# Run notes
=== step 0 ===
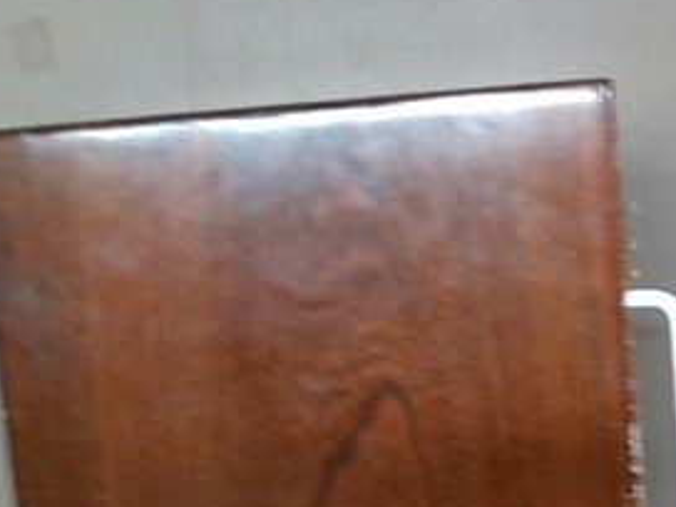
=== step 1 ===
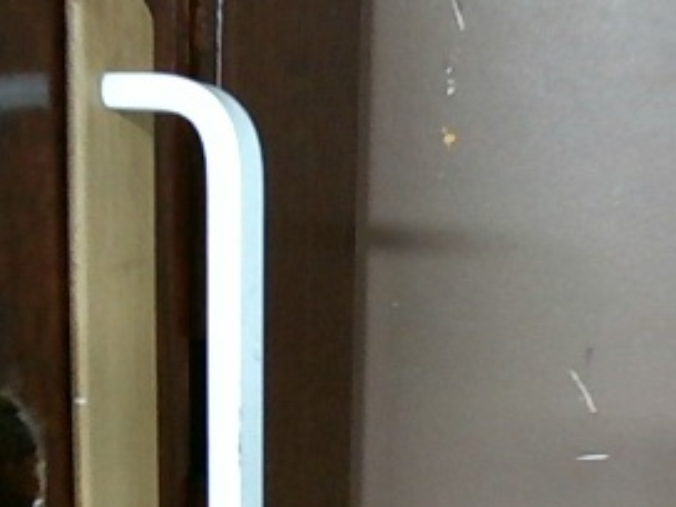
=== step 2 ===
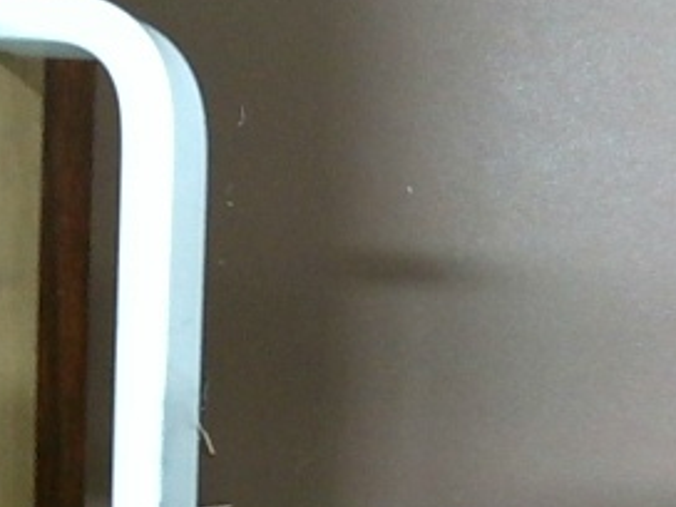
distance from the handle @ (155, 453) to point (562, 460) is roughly 15 cm
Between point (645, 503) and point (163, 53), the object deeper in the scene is point (645, 503).
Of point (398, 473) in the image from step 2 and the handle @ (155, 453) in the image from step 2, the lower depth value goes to the handle @ (155, 453) in the image from step 2.
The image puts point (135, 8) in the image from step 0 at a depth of 61 cm.
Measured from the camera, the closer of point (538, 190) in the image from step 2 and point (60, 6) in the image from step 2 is point (60, 6) in the image from step 2.
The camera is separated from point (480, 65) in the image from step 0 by 58 cm.
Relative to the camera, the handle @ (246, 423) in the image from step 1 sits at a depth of 21 cm.
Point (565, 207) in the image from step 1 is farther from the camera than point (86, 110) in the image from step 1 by 13 cm.
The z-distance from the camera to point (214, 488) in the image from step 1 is 21 cm.
